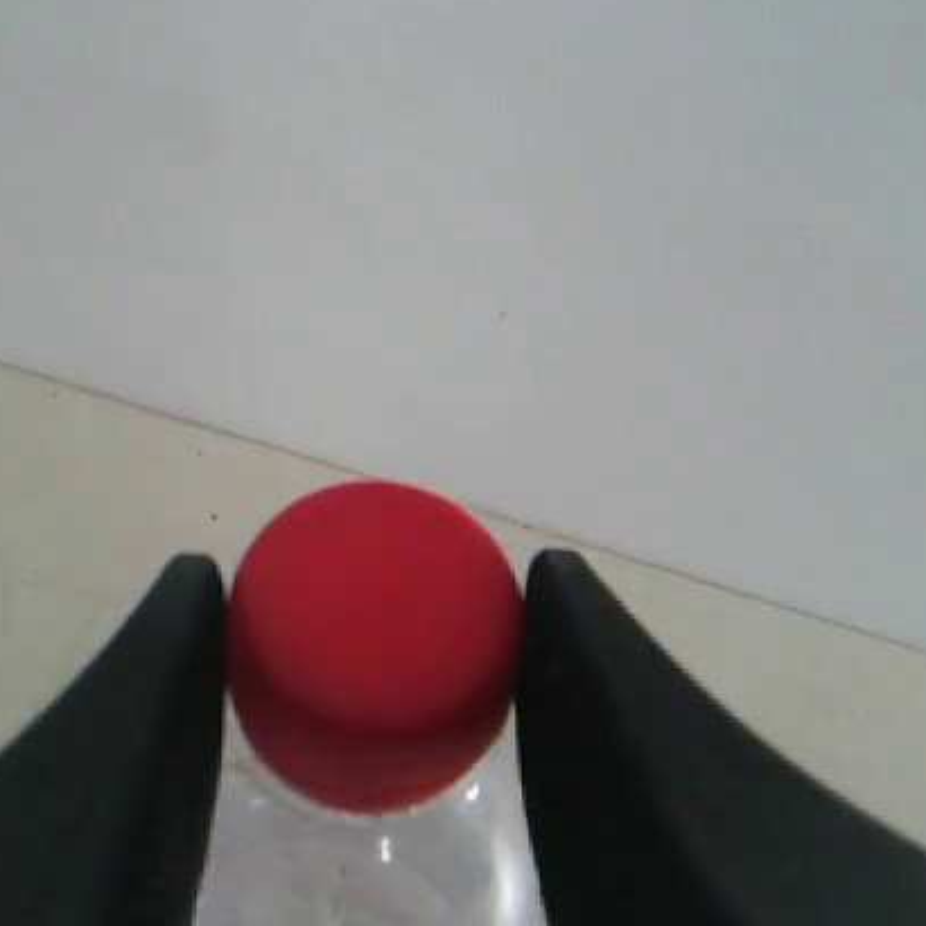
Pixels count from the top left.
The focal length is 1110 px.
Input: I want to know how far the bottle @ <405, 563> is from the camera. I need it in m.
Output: Approximately 0.112 metres.
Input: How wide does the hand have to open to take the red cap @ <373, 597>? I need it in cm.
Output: Approximately 2.8 centimetres.
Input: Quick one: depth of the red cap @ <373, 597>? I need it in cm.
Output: Approximately 11.0 centimetres.
